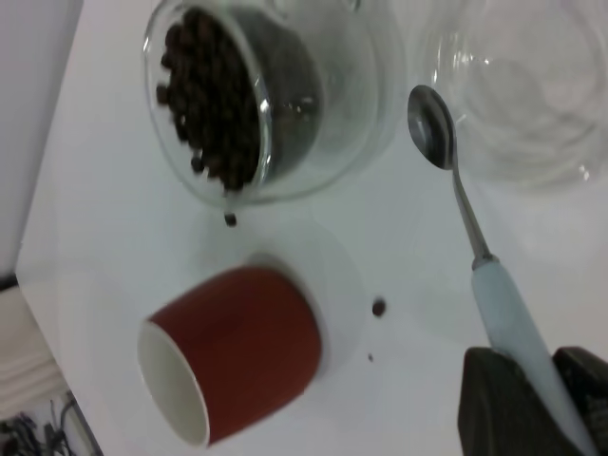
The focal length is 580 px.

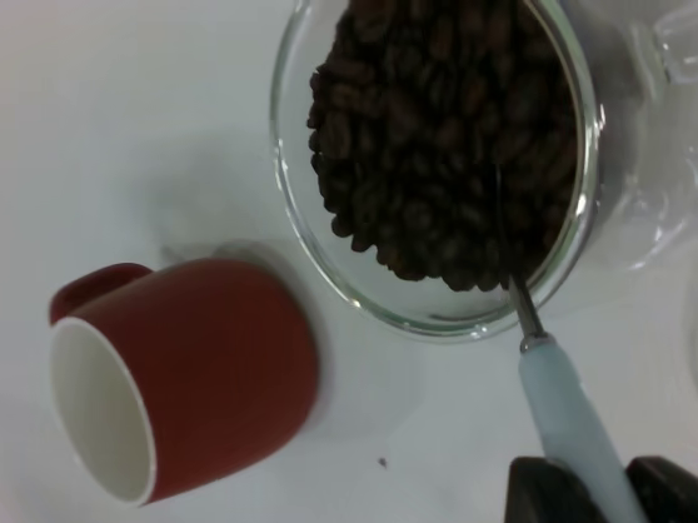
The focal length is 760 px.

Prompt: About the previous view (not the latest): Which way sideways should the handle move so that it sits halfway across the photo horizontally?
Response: left

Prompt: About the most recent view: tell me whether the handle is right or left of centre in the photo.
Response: left

